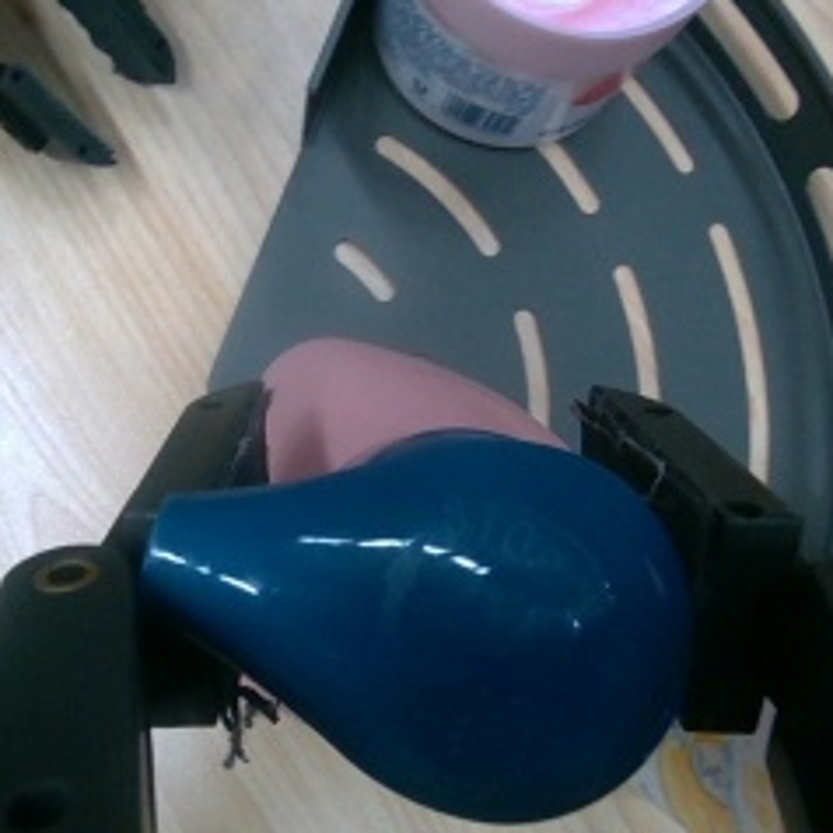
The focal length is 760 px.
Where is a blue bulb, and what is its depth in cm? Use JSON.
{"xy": [439, 589], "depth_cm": 7.0}
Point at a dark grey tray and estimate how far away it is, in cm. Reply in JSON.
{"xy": [351, 197], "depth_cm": 25.7}
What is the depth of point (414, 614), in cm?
7.0
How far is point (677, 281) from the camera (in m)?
0.267
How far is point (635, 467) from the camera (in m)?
0.093
